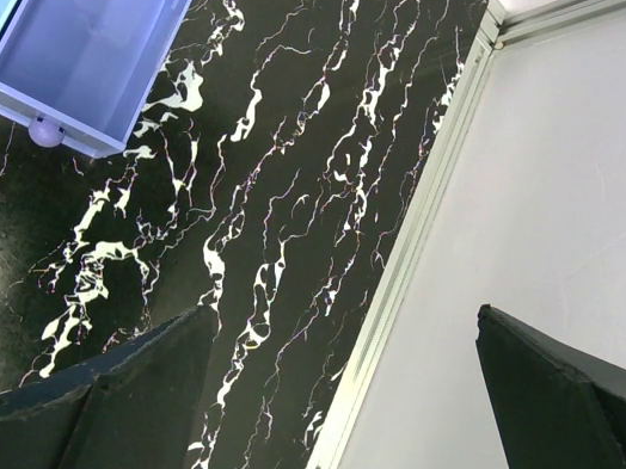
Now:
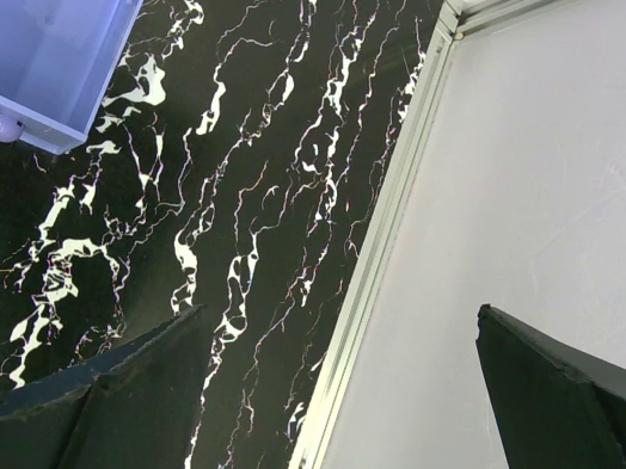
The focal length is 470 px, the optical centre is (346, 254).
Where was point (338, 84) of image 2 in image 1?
[374, 93]
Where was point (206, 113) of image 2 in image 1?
[241, 120]
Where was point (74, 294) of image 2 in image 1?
[104, 295]
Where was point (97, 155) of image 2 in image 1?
[133, 160]
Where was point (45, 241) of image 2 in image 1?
[80, 243]
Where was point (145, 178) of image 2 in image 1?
[178, 183]
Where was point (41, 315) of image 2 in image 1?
[72, 315]
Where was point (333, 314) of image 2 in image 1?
[356, 325]
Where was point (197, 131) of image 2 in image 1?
[232, 138]
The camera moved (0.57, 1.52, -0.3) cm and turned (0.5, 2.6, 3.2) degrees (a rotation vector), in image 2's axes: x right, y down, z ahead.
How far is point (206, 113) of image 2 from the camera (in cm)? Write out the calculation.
Match in image 1: (241, 120)
Lens distortion: small
Without the rotation = (241, 120) rotated by (-0.5, -2.6, -3.2) degrees = (211, 130)
Parallax in y = 130 - 113 = 17 px
Pixels from centre = 130 - 254 = -124 px
Depth = (focal length * move down - pixels from centre * move ahead) / parallax = (470 * 1.52 - (-124) * (-0.3)) / 17 = (714.4 - 37.2) / 17 = 677.2 / 17 = 39.8 cm
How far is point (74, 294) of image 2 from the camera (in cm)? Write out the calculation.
Match in image 1: (104, 295)
Lens distortion: small
Without the rotation = (104, 295) rotated by (-0.5, -2.6, -3.2) degrees = (79, 315)
Parallax in y = 315 - 294 = 21 px
Pixels from centre = 315 - 254 = 61 px
Depth = (focal length * move down - pixels from centre * move ahead) / parallax = (470 * 1.52 - 61 * (-0.3)) / 21 = (714.4 - (-18.3)) / 21 = 732.7 / 21 = 34.9 cm
